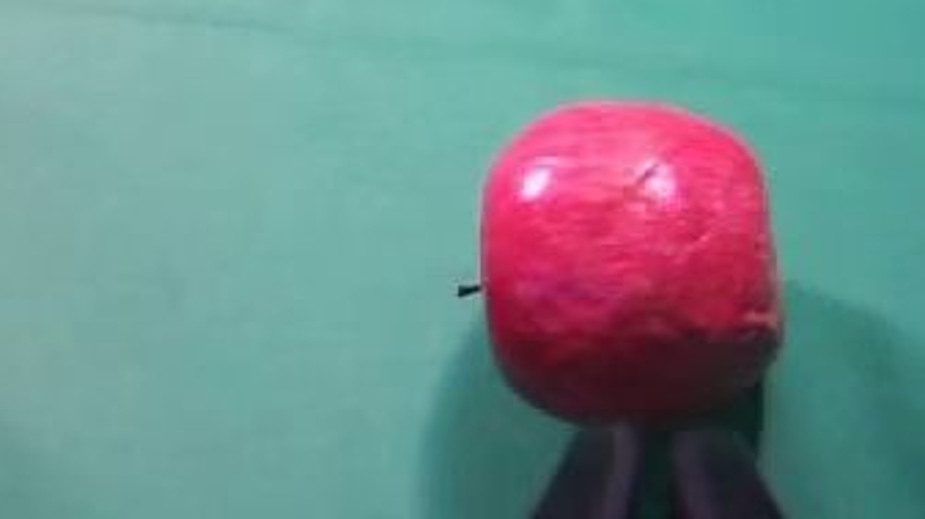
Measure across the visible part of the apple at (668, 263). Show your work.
Real size ~ 6.6 cm
Edge pixels: (481, 263), (775, 263)
Size in the image = 775 - 481 = 294 px
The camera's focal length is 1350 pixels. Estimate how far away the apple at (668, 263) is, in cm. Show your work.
Depth = focal length * real size / size in the image = 1350 * 6.6 / 294 = 30.3 cm
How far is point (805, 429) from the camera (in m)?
0.35
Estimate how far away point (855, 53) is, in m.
0.41
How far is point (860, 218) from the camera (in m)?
0.38
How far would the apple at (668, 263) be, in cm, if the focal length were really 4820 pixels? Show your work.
Depth = focal length * real size / size in the image = 4820 * 6.6 / 294 = 108.2 cm
